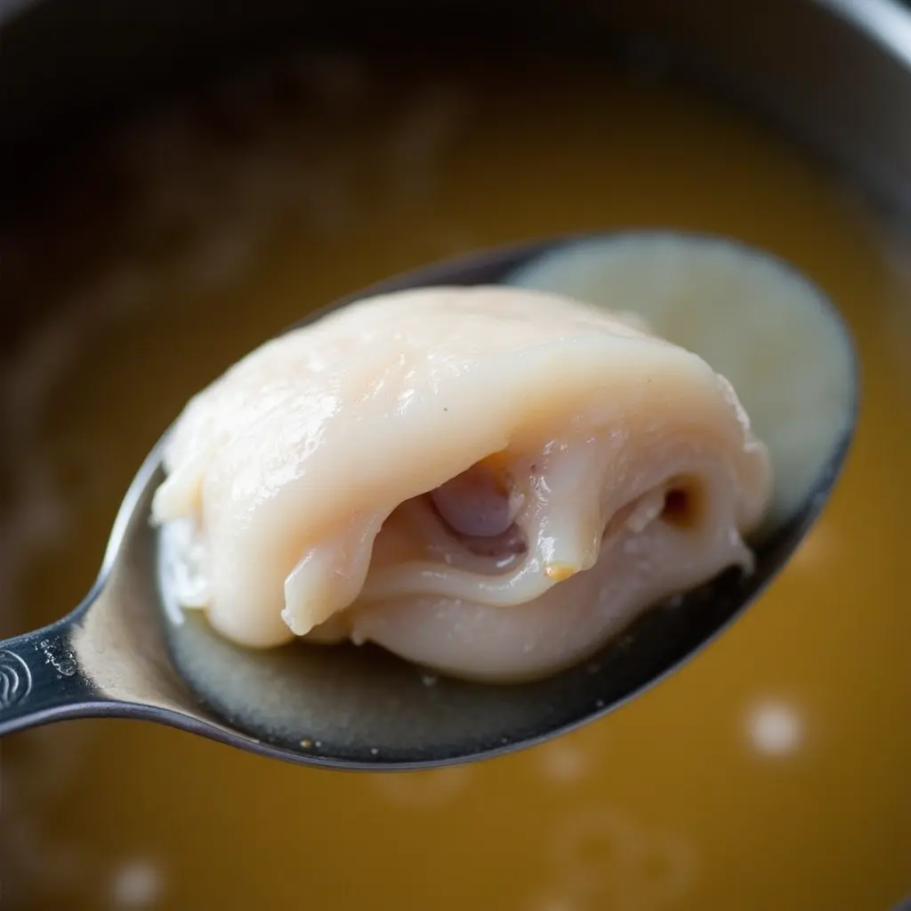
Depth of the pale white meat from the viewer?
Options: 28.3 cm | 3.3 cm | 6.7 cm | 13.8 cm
13.8 cm
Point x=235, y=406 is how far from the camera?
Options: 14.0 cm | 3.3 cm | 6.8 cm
14.0 cm
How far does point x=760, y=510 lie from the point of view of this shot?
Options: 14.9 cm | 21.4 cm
14.9 cm
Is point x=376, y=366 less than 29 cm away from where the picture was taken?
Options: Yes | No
Yes
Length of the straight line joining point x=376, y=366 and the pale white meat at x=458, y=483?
1.3 cm
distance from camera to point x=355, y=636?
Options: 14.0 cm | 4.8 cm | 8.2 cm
14.0 cm
